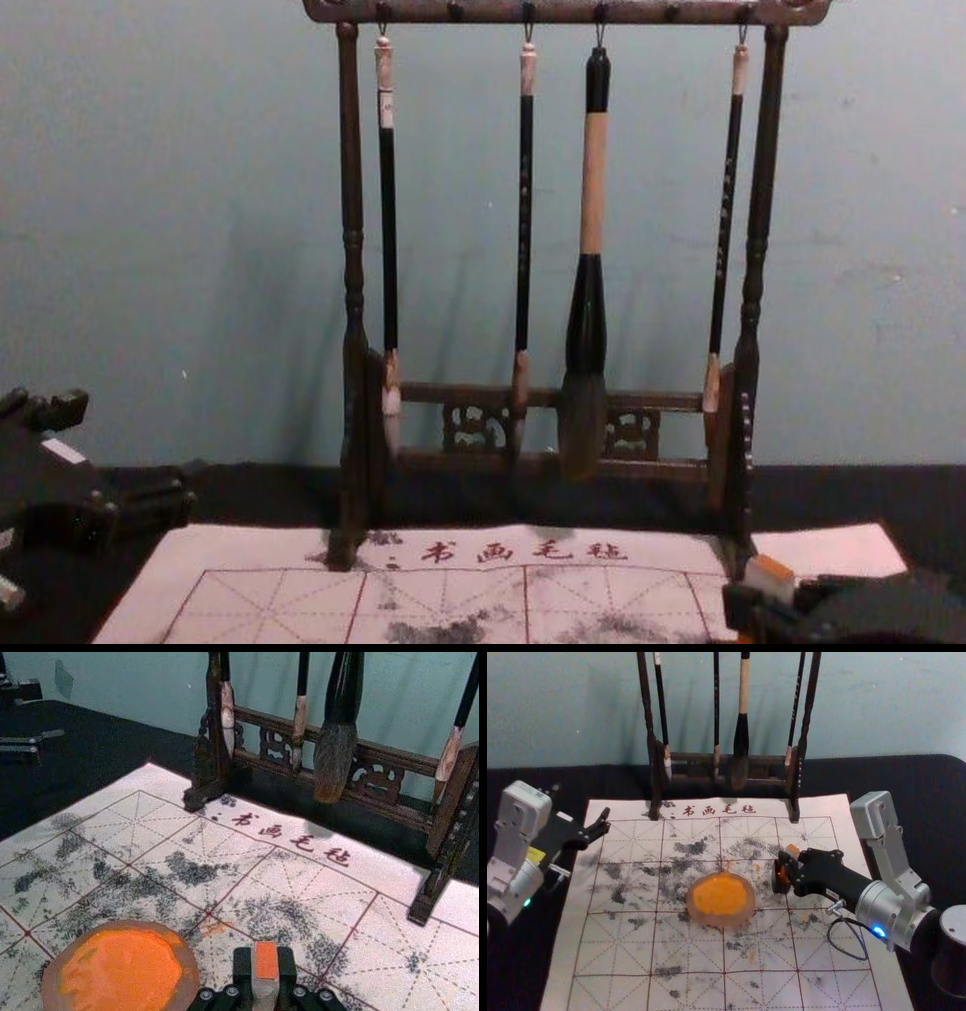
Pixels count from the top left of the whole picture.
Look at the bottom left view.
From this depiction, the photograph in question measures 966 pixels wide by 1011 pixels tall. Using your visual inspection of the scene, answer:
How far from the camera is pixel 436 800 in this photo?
0.885 ft

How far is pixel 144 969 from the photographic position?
244 mm

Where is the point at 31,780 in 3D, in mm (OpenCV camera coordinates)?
(-272, -67, 494)

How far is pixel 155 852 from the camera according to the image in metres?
0.364

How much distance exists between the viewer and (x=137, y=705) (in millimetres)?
634

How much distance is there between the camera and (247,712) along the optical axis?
1.188 ft

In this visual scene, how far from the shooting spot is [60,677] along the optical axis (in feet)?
2.397

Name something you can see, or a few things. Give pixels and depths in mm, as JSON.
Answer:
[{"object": "dish", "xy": [123, 985], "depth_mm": 236}, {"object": "block", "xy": [264, 959], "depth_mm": 150}]

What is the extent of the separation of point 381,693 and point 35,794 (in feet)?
1.367

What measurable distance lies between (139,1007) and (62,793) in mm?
324

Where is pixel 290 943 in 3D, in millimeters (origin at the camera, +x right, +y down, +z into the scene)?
(37, 82, 273)

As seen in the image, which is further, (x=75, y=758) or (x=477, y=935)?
(x=75, y=758)

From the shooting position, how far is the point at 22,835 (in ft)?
1.298

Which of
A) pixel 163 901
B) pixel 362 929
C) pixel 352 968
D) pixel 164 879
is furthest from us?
pixel 164 879

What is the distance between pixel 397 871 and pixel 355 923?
2.99 inches

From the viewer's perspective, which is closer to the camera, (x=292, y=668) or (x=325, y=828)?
(x=325, y=828)

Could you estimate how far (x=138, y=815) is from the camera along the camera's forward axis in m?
0.418

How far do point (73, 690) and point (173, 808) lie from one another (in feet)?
1.505
